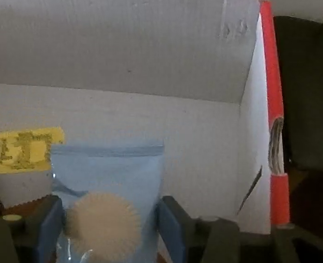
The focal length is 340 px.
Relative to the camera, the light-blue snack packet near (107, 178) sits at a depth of 0.142 m.
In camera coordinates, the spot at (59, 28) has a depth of 0.240 m.
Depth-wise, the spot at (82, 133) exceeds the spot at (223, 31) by 0.047 m.
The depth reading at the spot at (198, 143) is 0.266 m.
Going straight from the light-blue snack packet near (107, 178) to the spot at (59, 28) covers 0.147 m.
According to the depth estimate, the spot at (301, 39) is 0.786 m from the camera.
